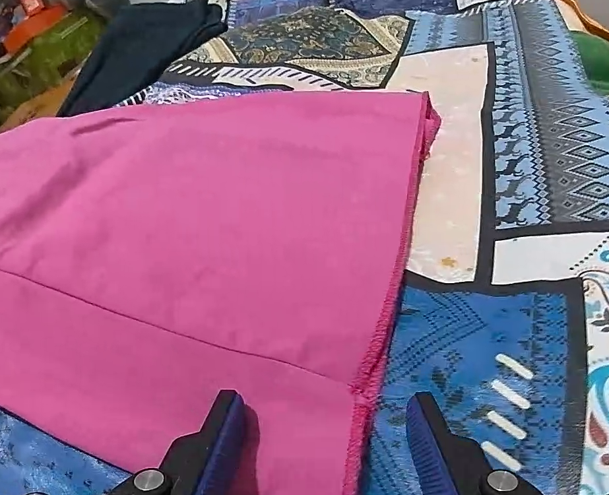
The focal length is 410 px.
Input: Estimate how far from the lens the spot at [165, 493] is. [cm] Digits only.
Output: 6.7
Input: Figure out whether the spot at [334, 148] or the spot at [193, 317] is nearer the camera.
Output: spot at [193, 317]
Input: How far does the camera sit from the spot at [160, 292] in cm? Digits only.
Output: 13.9
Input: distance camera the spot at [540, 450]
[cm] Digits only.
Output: 9.1
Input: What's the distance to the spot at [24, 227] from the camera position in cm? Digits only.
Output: 15.9
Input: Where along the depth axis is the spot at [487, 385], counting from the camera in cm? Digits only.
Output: 11.5
